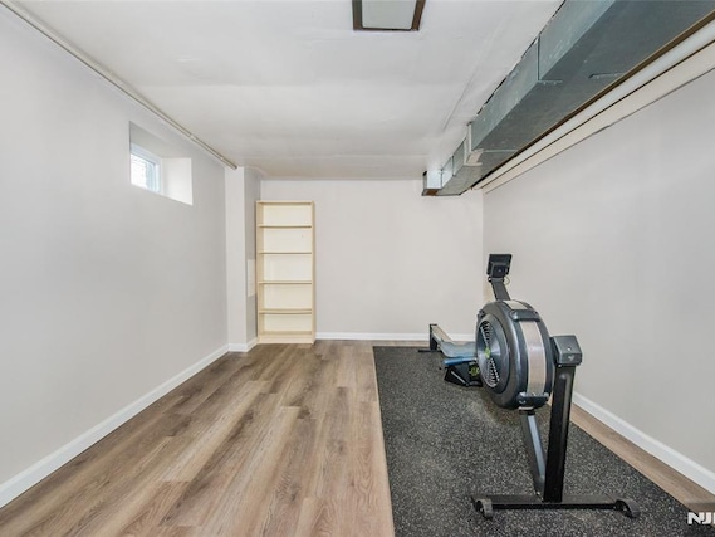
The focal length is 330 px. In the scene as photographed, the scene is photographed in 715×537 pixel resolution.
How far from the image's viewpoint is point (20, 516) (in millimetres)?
1486

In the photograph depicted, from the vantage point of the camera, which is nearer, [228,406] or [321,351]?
[228,406]

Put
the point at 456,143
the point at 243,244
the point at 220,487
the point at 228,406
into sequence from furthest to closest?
the point at 243,244 → the point at 456,143 → the point at 228,406 → the point at 220,487

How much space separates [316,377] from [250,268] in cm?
184

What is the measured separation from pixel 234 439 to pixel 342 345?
237 centimetres

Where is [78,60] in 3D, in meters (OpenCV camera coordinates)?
(-1.62, -1.21, 1.92)

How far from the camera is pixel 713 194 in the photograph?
158cm

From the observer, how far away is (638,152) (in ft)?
6.62

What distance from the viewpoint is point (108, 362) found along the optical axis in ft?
7.13

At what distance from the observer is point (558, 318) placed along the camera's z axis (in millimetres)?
2826

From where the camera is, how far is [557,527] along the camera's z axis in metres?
1.40

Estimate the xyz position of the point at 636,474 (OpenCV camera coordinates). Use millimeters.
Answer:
(1500, 1107, 1725)

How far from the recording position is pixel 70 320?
6.24 ft

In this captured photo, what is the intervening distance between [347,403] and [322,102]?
2.30 m

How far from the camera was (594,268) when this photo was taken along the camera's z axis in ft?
7.89

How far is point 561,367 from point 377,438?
122 centimetres

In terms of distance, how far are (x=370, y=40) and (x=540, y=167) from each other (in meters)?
2.29

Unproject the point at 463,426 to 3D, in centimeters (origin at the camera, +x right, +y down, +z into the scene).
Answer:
(75, 112, 229)

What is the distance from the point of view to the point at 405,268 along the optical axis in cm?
471

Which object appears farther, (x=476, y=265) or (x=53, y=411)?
(x=476, y=265)

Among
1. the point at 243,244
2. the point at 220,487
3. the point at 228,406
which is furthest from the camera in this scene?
the point at 243,244

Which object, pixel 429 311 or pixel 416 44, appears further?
pixel 429 311

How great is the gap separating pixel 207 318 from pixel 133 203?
1569 millimetres
